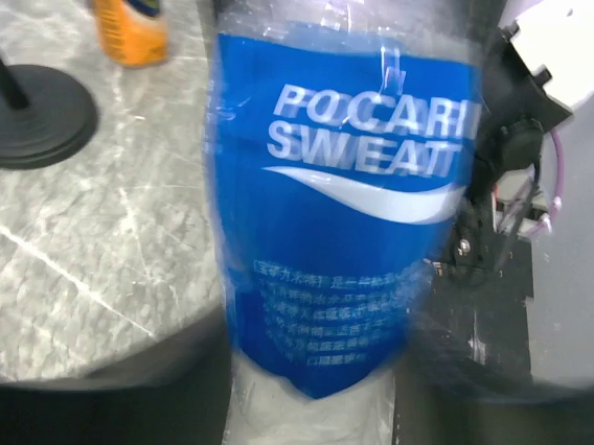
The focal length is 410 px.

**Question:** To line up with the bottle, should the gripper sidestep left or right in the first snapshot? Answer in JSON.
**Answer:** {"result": "left"}

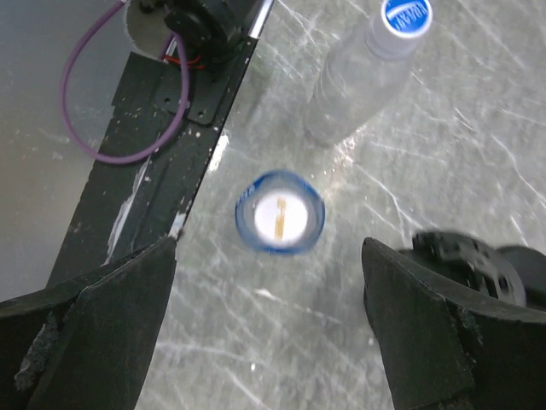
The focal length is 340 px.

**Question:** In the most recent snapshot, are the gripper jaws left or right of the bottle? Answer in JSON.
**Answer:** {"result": "left"}

